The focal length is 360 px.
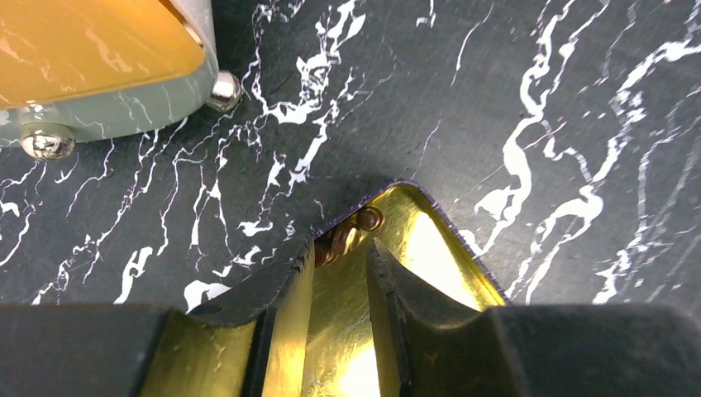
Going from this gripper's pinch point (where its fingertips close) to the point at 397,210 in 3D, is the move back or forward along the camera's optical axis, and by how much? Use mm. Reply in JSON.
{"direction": "forward", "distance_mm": 67}

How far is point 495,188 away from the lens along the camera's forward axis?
8.28 inches

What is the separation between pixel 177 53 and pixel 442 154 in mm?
151

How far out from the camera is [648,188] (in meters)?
0.199

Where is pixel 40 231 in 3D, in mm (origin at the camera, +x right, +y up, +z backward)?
(-217, -22, -253)

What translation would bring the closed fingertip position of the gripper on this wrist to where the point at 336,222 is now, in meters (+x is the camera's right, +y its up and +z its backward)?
(-0.002, 0.005, -0.072)

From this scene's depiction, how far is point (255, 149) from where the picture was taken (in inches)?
9.09

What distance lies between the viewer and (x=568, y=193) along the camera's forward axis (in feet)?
0.671

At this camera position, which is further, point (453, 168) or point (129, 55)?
point (453, 168)

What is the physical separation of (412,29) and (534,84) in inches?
3.14

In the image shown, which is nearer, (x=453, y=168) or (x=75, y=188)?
(x=453, y=168)

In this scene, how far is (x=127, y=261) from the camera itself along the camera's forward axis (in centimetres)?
24.3

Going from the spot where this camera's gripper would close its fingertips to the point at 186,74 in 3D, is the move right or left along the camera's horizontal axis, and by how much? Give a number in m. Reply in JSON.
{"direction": "left", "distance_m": 0.057}

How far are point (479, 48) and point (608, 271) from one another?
149mm

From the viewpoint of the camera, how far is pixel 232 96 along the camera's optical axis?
0.219 metres

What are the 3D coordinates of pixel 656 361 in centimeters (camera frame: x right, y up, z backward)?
(2.7, -1.4, -3.0)

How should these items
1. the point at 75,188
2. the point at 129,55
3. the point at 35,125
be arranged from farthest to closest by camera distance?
the point at 75,188
the point at 35,125
the point at 129,55

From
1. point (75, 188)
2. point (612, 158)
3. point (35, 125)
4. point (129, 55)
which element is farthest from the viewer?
point (75, 188)

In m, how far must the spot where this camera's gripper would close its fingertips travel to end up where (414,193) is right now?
0.083

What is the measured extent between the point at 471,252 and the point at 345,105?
117mm

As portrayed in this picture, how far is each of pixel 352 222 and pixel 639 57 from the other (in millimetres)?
189

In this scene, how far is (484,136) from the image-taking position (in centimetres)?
21.2

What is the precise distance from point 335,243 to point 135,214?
0.463 ft

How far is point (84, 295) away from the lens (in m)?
0.247

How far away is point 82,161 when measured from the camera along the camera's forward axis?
0.816 feet

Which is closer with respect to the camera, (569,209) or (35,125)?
(35,125)

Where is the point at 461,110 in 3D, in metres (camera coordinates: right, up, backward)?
(0.070, 0.055, -0.213)
